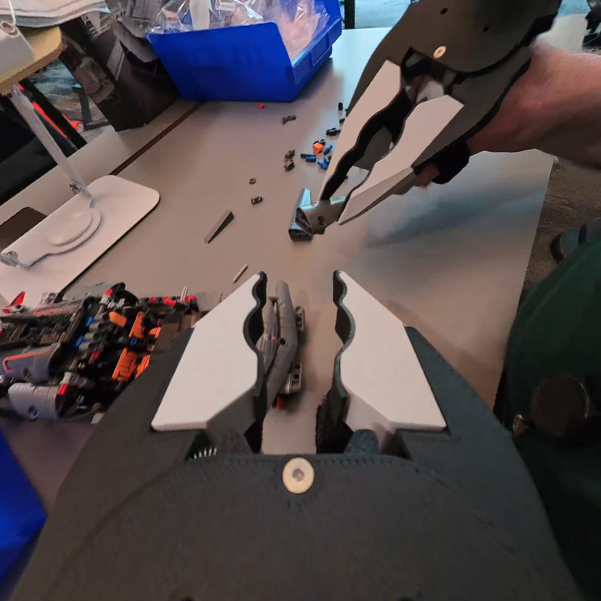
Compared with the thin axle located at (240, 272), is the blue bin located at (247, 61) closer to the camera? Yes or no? no
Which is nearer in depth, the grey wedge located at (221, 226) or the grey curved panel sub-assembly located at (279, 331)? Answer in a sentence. That would be the grey curved panel sub-assembly.
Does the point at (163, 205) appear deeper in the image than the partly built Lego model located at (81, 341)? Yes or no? yes
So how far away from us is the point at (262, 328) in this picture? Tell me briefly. Maybe 11.1 cm.
